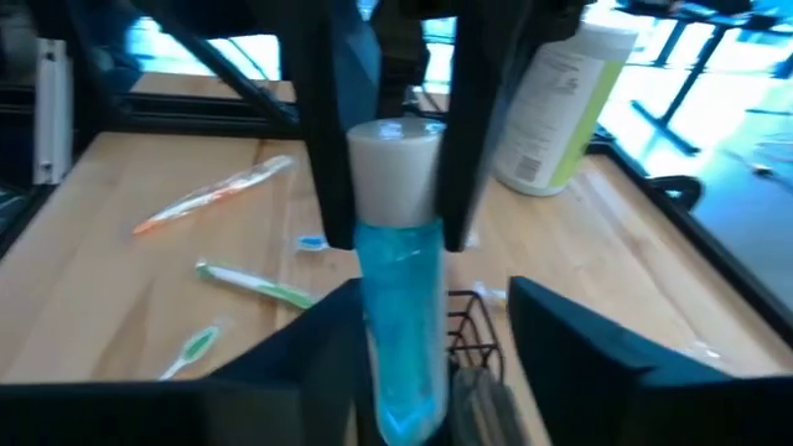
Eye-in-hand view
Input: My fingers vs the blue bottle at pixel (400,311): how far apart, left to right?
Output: Left 0.011 metres.
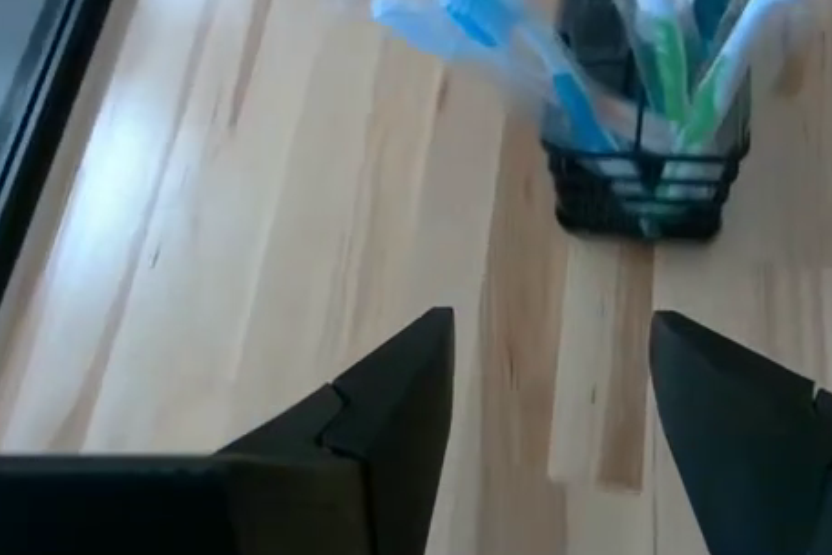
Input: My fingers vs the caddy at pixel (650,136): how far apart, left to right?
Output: Right 0.049 metres.
